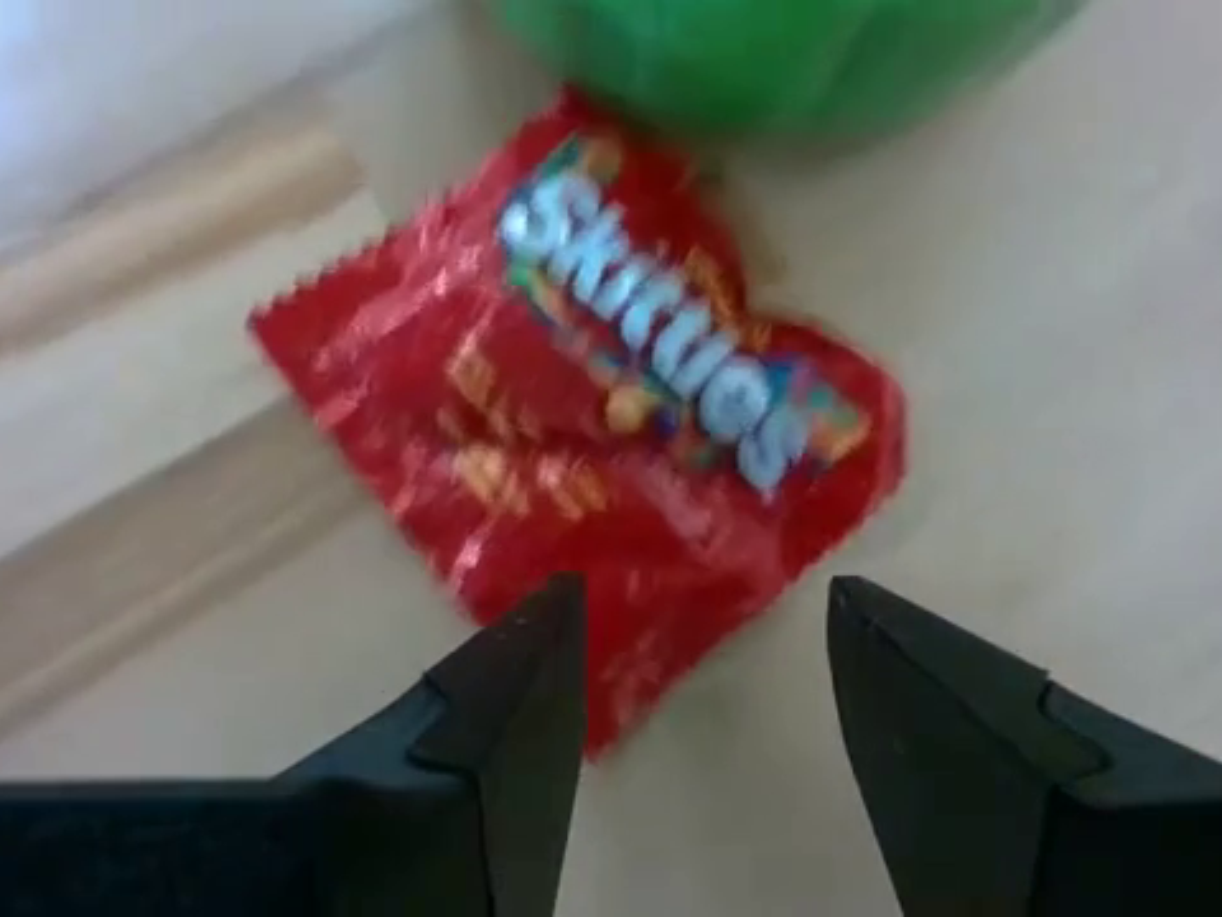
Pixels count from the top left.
Q1. Ignore everything else; how wide is the red packet @ (589, 419)?
A1. It measures about 0.080 metres.

Q2. What's the camera depth reading for the wooden desk @ (1162, 436)?
A2. I'd estimate 0.135 metres.

Q3. Which one is more in the foreground, the green bucket @ (770, 52) or the red packet @ (589, 419)?
A3. The green bucket is the nearer one.

Q4. Estimate the true distance between the green bucket @ (770, 52) and the wooden desk @ (1162, 436).
A4. Somewhere around 0.091 metres.

